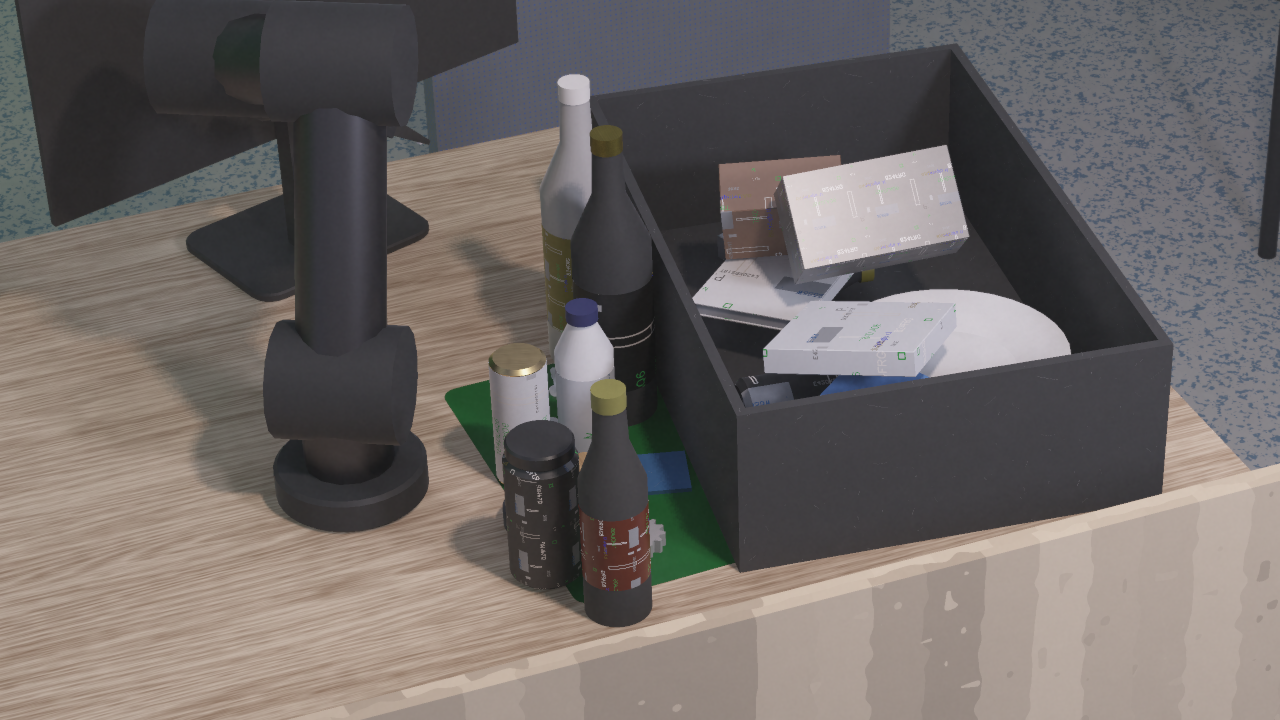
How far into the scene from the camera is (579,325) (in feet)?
8.999

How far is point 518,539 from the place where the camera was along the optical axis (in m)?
2.631

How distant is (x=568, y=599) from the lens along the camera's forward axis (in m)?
2.646

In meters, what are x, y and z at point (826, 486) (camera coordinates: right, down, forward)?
(0.165, 0.112, 2.640)

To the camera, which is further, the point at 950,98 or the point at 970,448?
the point at 950,98

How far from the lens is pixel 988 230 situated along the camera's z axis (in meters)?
3.096

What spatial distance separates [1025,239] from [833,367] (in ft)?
1.296

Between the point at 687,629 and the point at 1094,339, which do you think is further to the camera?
the point at 1094,339

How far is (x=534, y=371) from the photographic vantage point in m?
2.715

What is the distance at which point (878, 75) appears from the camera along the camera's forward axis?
312.2 centimetres

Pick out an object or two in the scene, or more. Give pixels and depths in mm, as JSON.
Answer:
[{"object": "box", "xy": [870, 214], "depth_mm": 2854}, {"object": "tile", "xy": [666, 472], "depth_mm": 2794}]

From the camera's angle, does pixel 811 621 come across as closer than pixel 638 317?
Yes

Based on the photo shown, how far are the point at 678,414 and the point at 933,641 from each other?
0.619 meters

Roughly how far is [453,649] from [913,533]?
43.0 centimetres

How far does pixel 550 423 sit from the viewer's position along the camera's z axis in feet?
8.597

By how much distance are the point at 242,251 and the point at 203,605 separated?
0.589 meters

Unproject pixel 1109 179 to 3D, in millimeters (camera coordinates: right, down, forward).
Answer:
(746, -287, 4755)

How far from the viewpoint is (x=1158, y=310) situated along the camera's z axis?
4.431 meters
